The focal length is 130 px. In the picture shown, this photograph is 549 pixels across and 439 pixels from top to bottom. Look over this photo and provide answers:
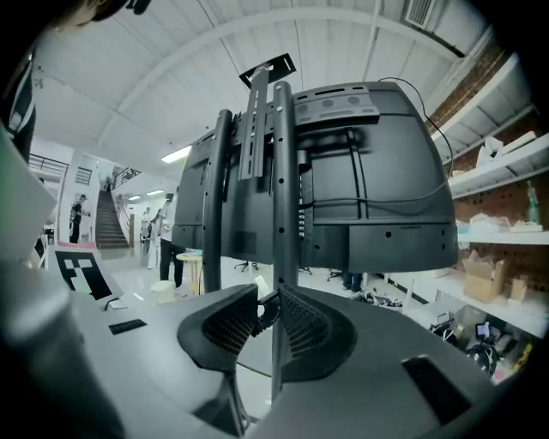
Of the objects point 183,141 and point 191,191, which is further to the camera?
point 183,141

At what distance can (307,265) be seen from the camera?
30.4cm

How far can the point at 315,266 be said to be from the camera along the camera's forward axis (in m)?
0.29

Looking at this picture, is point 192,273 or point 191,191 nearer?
point 191,191

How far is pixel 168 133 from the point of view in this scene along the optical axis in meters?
1.82

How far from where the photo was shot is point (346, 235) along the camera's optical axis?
0.855 ft

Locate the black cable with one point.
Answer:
[263,316]

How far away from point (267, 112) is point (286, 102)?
0.314 ft

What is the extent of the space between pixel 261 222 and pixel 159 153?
364.5cm

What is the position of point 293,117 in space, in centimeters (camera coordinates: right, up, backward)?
(5.6, 25.4, -26.4)

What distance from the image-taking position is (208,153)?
432 mm

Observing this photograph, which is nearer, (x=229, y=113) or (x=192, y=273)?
(x=229, y=113)

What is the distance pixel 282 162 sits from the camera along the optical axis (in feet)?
0.79

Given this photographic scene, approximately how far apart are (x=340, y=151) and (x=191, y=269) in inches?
80.51

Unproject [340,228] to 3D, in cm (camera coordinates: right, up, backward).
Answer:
(15.6, -1.6, -27.3)

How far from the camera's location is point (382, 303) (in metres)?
1.23

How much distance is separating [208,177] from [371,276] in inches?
135.72

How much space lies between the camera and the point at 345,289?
1985mm
